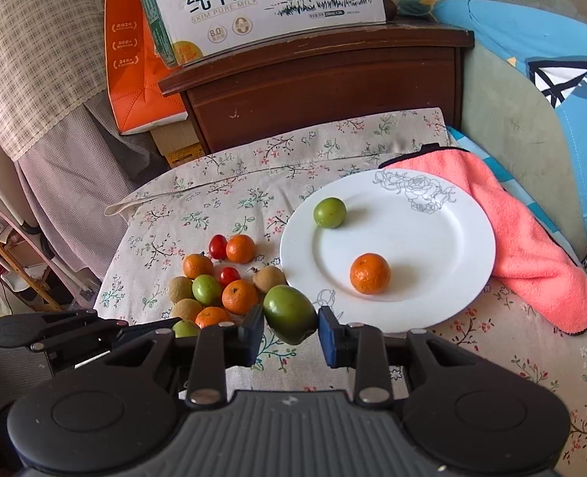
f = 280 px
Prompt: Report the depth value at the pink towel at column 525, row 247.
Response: 7.9 inches

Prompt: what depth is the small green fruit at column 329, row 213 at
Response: 10.8 inches

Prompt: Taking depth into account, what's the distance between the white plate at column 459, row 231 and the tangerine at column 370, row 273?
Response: 4.3 inches

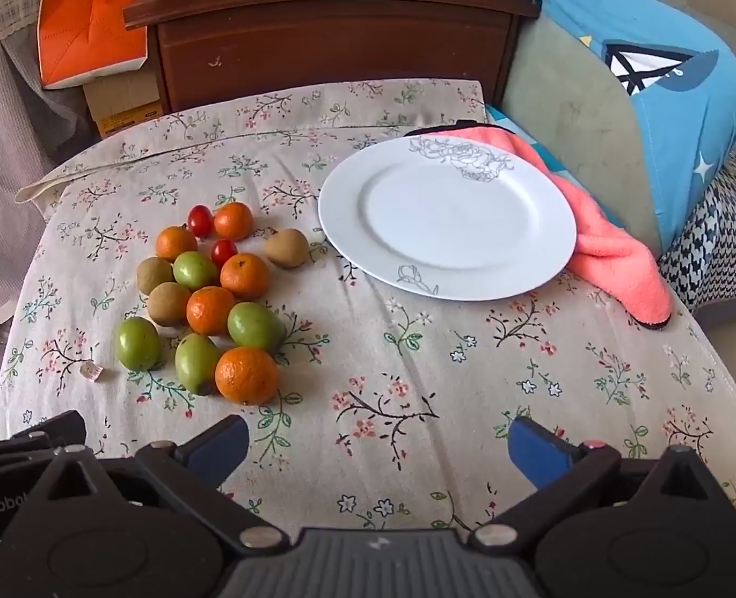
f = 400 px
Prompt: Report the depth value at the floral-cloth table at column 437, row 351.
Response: 9.2 inches

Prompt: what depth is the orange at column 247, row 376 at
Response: 7.4 inches

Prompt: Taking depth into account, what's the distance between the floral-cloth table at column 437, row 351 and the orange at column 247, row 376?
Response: 4.4 inches

